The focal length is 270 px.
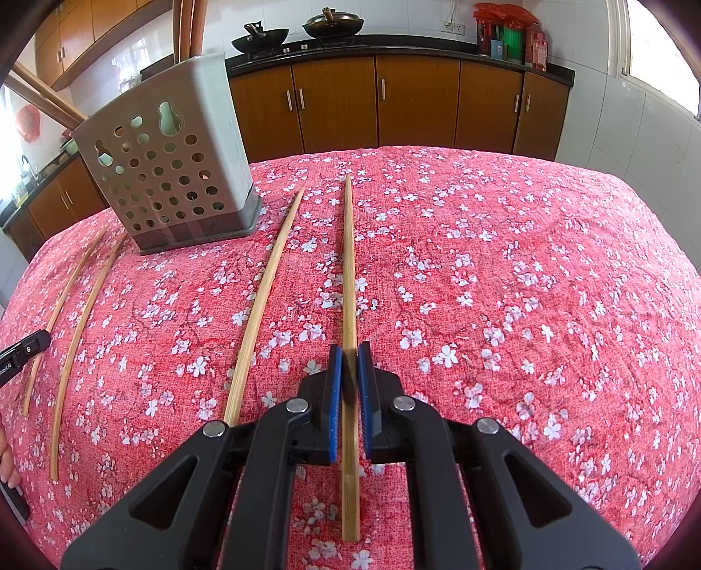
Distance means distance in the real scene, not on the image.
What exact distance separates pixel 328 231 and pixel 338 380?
127mm

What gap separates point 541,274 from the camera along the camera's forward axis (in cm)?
15.6

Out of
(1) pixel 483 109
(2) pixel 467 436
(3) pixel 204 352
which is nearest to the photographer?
(2) pixel 467 436

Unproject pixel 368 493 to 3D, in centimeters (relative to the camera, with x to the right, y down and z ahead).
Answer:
(0.7, 8.6, 8.7)

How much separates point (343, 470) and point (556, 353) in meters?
0.13

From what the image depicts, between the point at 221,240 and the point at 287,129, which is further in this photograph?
the point at 287,129

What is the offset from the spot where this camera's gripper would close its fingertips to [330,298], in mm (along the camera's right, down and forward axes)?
(-12, -29, 27)

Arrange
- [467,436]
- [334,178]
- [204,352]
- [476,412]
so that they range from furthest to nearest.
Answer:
1. [334,178]
2. [204,352]
3. [476,412]
4. [467,436]

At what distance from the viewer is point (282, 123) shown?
3.727 ft

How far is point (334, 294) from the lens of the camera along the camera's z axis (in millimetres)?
158

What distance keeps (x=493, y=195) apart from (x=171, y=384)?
0.29m

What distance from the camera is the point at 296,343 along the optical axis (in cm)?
13.8

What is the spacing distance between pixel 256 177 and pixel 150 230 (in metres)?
0.13

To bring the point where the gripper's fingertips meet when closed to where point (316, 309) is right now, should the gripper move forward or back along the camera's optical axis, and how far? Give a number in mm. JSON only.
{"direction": "forward", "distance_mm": 22}

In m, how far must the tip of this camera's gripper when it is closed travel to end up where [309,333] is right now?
0.03

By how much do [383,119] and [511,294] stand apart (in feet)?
4.27

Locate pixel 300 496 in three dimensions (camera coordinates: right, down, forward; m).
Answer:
(-0.021, 0.090, 0.087)

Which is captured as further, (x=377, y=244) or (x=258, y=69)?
(x=258, y=69)

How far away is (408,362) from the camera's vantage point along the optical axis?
0.416ft

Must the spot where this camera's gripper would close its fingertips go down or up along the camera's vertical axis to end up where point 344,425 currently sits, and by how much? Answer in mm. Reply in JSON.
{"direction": "down", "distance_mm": 25}

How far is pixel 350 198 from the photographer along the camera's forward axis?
221 millimetres

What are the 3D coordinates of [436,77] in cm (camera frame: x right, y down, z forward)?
(41.3, -99.4, 97.0)

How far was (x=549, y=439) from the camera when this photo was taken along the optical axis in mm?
87

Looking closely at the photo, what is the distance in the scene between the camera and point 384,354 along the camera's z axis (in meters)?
0.13

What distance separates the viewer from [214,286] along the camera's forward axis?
6.60 inches

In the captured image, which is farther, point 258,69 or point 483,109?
point 483,109

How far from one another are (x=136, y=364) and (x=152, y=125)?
156 millimetres
